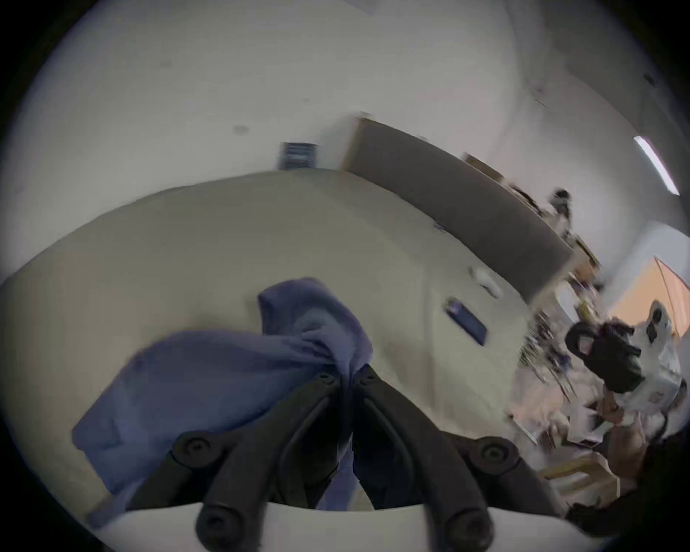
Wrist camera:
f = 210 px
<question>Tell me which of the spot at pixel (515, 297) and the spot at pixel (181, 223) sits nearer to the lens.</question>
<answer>The spot at pixel (181, 223)</answer>
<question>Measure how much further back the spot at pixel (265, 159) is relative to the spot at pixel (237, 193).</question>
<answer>19.5 centimeters</answer>
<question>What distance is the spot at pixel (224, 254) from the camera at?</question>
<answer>40.6 centimeters</answer>
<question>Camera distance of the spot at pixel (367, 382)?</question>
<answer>8.7 centimeters</answer>
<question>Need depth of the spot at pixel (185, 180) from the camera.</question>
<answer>59.6 centimeters</answer>
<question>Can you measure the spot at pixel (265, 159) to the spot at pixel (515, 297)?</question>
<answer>117.4 centimeters</answer>
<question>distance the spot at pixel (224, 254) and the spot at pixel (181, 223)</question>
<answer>19.5 centimeters</answer>
